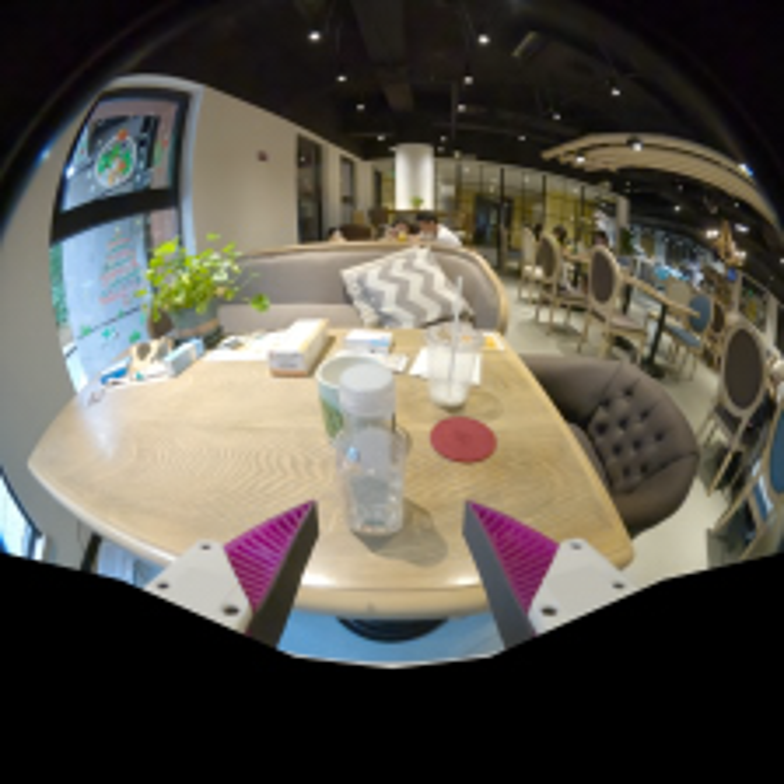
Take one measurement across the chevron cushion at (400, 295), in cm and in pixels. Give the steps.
Physical size ≈ 42.2 cm
Edges: (361, 309), (447, 280)
Size in the image = sqrt((447 - 361)^2 + (309 - 280)^2) = 91 px
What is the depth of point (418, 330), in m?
0.731
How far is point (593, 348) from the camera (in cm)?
250.6
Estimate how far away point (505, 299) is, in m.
1.112
